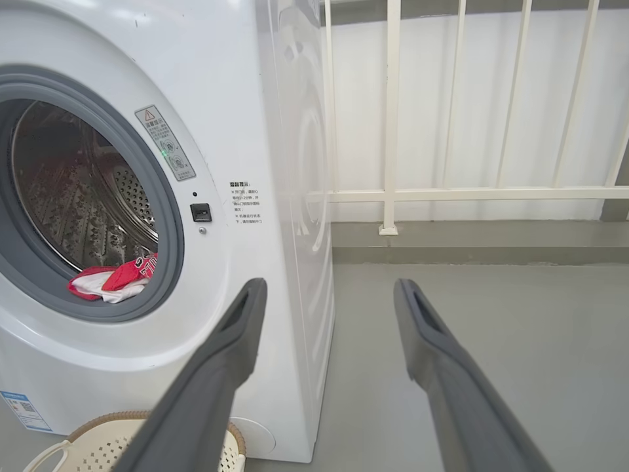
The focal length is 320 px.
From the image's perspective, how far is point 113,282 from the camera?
48.3 cm

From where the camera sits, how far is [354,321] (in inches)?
32.36

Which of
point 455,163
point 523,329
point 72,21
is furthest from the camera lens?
point 455,163

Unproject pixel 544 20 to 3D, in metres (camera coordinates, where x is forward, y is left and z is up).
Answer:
(0.825, -0.617, 0.579)

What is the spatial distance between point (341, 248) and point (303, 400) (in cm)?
64.1

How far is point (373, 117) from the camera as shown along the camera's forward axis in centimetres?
101.8

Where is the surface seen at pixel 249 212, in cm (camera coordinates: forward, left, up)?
(34.0, 6.9, 2.5)

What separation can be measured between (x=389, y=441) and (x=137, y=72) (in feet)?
2.078

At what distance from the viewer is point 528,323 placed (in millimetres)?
751

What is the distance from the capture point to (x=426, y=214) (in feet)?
3.848

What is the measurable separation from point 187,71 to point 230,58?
4.3 centimetres

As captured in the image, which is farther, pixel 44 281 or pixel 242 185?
pixel 44 281

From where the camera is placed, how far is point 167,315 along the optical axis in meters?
0.438

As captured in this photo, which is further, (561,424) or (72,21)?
(561,424)

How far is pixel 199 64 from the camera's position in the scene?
0.288m

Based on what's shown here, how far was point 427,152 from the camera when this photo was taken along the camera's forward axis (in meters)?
1.054

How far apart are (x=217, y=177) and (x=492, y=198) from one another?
3.095 feet

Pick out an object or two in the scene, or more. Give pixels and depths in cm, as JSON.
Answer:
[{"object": "cream basket", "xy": [98, 446], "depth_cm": 48.5}, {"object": "white railing", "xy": [490, 193], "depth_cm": 99.5}, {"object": "white washing machine", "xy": [241, 79], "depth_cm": 28.8}, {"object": "low kerb", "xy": [523, 242], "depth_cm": 98.3}]
